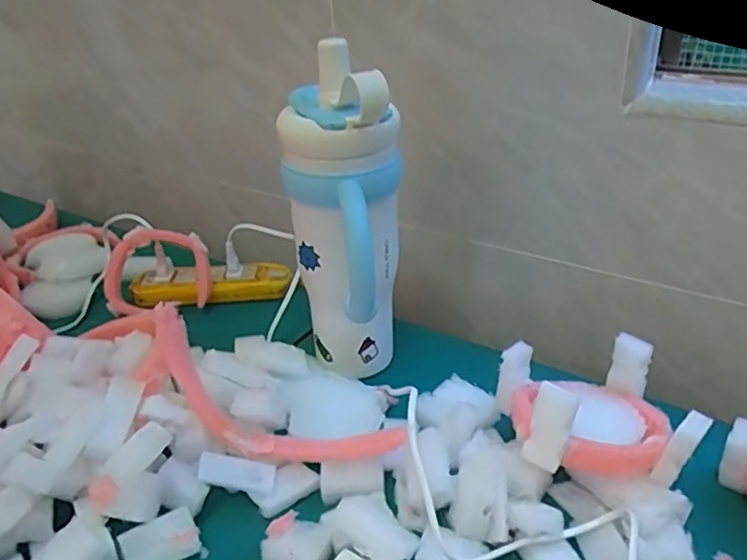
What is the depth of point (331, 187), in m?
0.505
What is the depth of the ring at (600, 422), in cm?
48.0
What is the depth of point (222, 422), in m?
0.480
